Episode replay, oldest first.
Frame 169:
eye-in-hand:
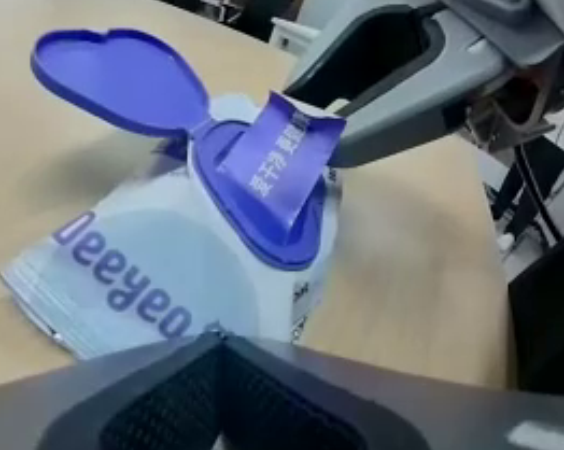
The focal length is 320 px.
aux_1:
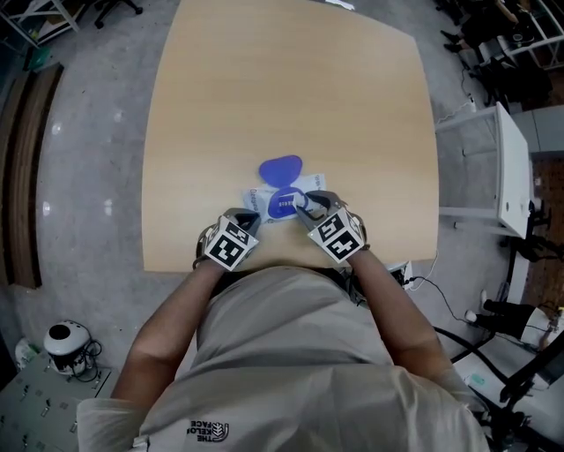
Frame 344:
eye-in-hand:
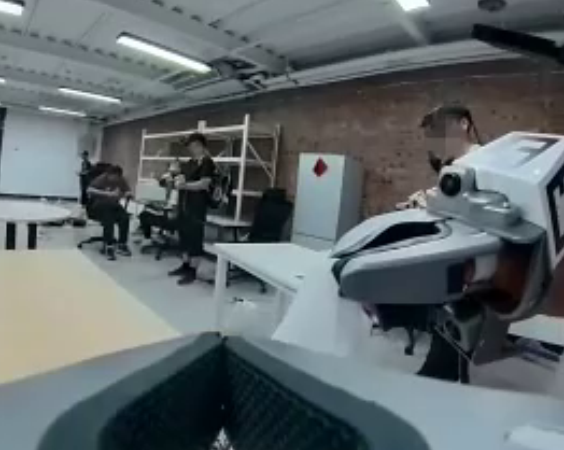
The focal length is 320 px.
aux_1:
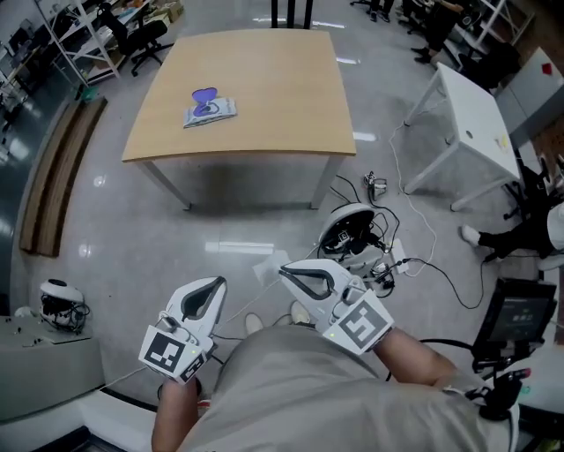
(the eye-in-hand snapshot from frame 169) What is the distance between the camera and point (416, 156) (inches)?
about 17.8 inches

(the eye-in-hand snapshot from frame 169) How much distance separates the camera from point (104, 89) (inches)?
about 4.9 inches

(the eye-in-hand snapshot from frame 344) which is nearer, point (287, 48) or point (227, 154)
point (287, 48)

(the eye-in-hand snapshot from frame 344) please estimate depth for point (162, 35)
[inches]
about 138.7 inches

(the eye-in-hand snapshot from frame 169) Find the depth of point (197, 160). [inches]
about 5.0 inches

